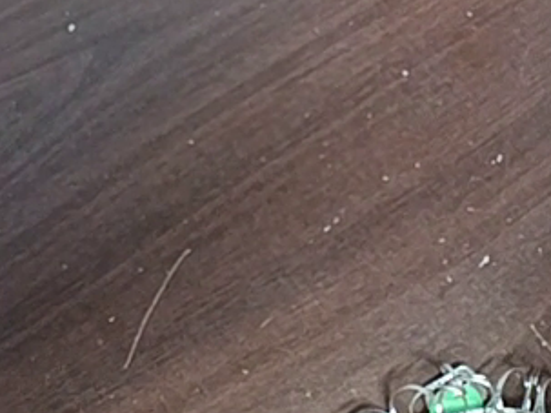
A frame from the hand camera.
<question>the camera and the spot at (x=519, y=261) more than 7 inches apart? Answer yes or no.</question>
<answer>yes</answer>
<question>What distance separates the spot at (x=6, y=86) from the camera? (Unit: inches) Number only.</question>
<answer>10.5</answer>
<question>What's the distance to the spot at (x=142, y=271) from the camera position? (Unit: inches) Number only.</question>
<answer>9.7</answer>
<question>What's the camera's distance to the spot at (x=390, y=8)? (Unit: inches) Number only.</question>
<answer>11.1</answer>
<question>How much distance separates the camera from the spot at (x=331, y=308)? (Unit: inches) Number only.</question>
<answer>9.6</answer>
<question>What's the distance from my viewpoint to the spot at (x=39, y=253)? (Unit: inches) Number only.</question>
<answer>9.7</answer>
